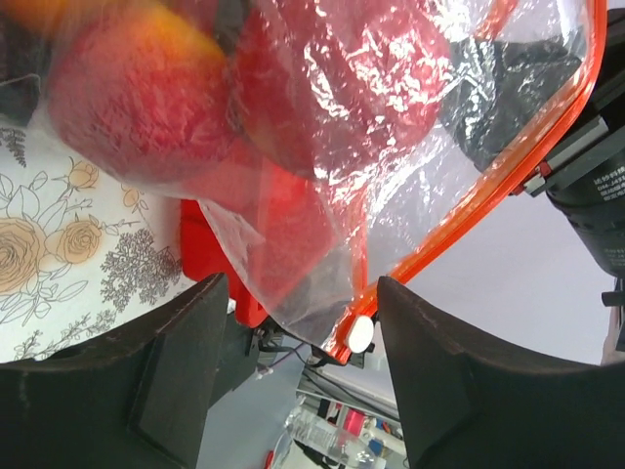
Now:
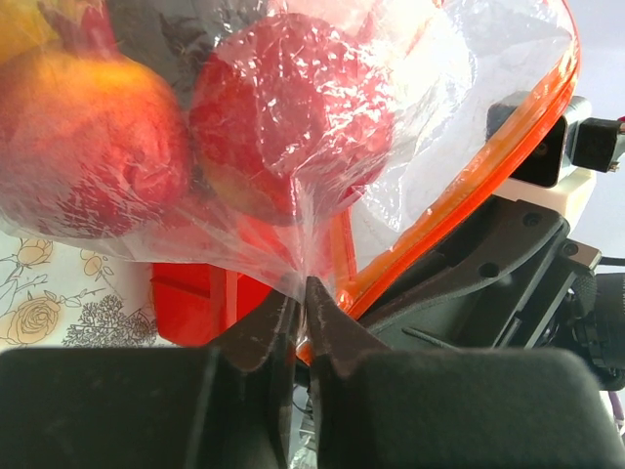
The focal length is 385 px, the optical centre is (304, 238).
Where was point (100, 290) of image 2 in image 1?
[135, 223]
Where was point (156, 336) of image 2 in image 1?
[180, 275]
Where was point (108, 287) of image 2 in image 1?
[143, 221]
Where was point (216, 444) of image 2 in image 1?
on the gripper
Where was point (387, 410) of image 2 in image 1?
on the gripper
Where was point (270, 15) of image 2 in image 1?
out of view
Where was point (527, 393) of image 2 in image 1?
on the gripper
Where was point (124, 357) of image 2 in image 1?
on the gripper
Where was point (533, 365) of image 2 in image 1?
on the gripper
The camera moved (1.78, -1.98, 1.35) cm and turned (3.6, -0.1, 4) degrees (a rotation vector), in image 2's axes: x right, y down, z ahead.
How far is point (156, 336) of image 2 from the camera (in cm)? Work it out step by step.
In image 1: (180, 275)
Lens distortion: small
Corrected for the turn = (180, 275) rotated by (-3.6, 0.1, -4) degrees = (183, 308)
Parallax in y = 308 - 336 = -28 px
Pixels from centre = 308 - 238 = 70 px
Depth = (focal length · move down - pixels from centre · move ahead) / parallax = (385 · (-1.98) - 70 · 1.35) / (-28) = (-762.3 - 94.5) / (-28) = -856.8 / (-28) = 30.6 cm
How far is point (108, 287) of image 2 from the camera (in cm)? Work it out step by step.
In image 1: (143, 221)
Lens distortion: small
Corrected for the turn = (143, 221) rotated by (-3.6, 0.1, -4) degrees = (144, 256)
Parallax in x = 144 - 108 = 36 px
Pixels from centre = 144 - 304 = -160 px
Depth = (focal length · move right - pixels from centre · move ahead) / parallax = (385 · 1.78 - (-160) · 1.35) / 36 = (685.3 - (-216)) / 36 = 901.3 / 36 = 25.0 cm
